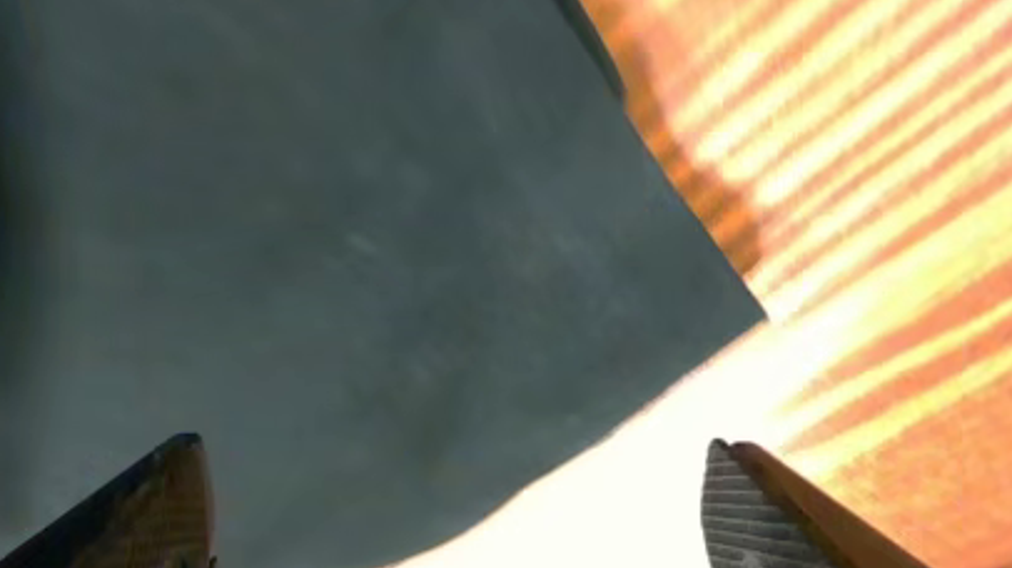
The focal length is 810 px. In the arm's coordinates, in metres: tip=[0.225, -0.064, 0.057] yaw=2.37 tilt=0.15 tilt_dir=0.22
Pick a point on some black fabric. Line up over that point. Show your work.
Black fabric: at (375, 272)
Where the gripper would land: (507, 177)
Offset right in the picture ≈ -0.027 m
Offset up in the picture ≈ -0.025 m
Picture right, in the arm's axes = (cos(yaw), sin(yaw)) = (cos(2.37), sin(2.37)) = (-0.717, 0.697)
Picture up, in the arm's axes = (-sin(yaw), cos(yaw)) = (-0.697, -0.717)
Move = offset right · picture right + offset up · picture up = -0.027 · (-0.717, 0.697) + (-0.025) · (-0.697, -0.717) = (0.037, -0.001) m
Goal = tip + move = (0.225, -0.064) + (0.037, -0.001) = (0.262, -0.065) m
Distance to move = √(0.037² + (-0.001)²) = 0.037 m
Lined up before the move (within 0.02 m)? 0.037 ≥ 0.02, so no
